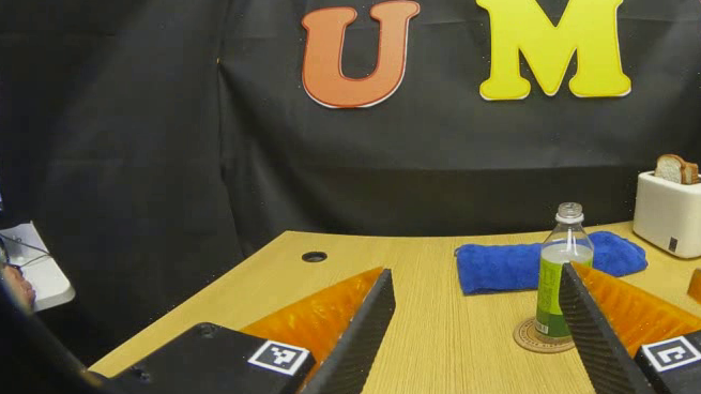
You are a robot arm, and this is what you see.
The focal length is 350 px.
Prompt: Point (563, 73) is how far from the camera? Use millimeters.
Response: Around 517 millimetres.

Prompt: From the camera, how far is point (478, 172)? Use millimeters.
Response: Around 630 millimetres.

Prompt: Which of point (367, 208) and point (604, 110) is at the greater distance from the camera?
Response: Point (367, 208).

Prompt: From the camera, how far is point (306, 336)? Use millimeters.
Response: Around 112 millimetres.

